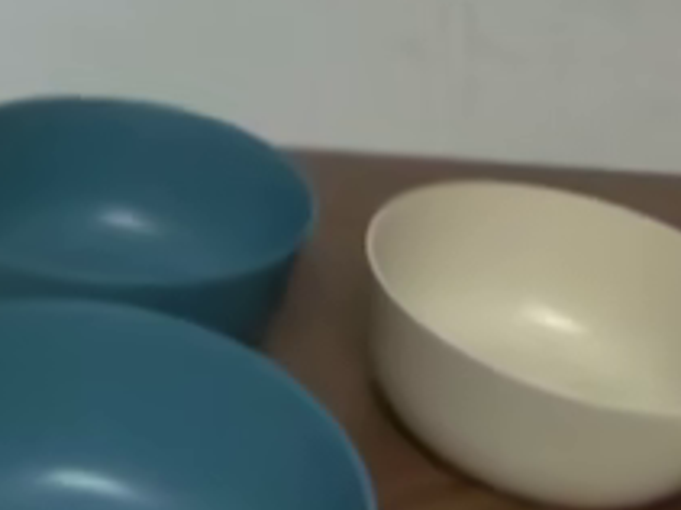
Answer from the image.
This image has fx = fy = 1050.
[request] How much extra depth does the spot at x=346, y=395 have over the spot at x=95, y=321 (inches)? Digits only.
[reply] 4.0
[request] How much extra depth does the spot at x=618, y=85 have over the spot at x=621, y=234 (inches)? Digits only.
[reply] 7.8
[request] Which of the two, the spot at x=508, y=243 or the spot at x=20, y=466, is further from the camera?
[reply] spot at x=508, y=243
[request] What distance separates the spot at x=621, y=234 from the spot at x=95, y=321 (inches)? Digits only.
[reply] 9.8
